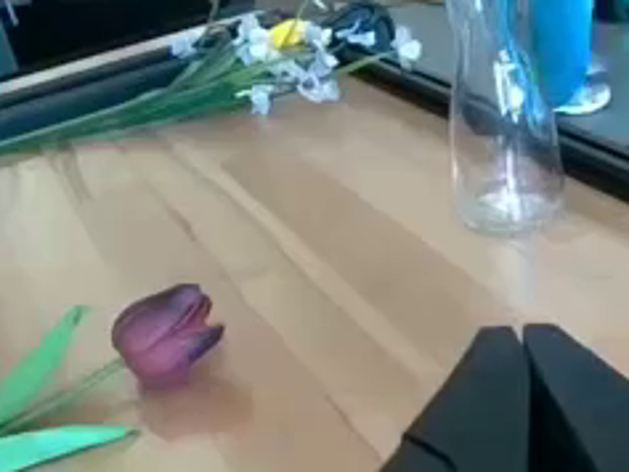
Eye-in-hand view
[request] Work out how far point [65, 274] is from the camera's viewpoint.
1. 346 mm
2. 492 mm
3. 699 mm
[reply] 2. 492 mm
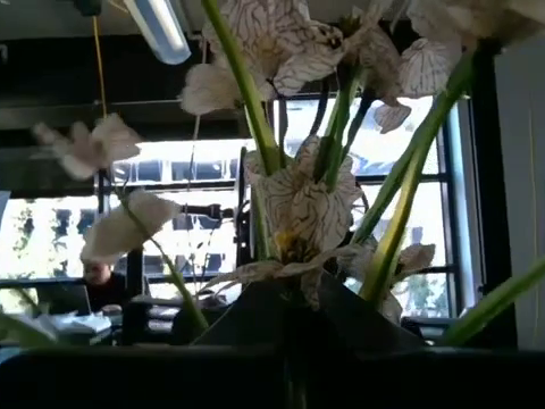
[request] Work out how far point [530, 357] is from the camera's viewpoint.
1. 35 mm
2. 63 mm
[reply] 1. 35 mm
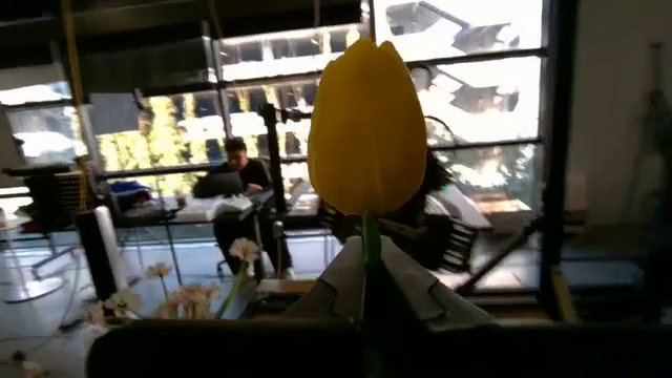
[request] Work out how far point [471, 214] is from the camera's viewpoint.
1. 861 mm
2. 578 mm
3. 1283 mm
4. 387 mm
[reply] 3. 1283 mm
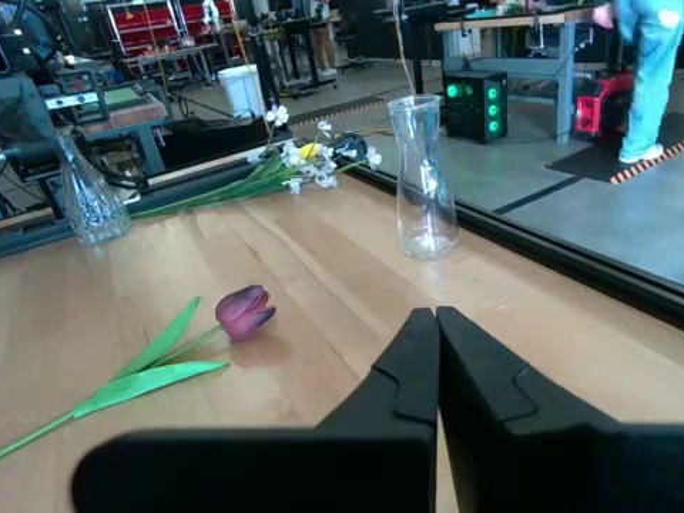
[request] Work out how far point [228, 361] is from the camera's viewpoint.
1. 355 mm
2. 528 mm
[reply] 1. 355 mm
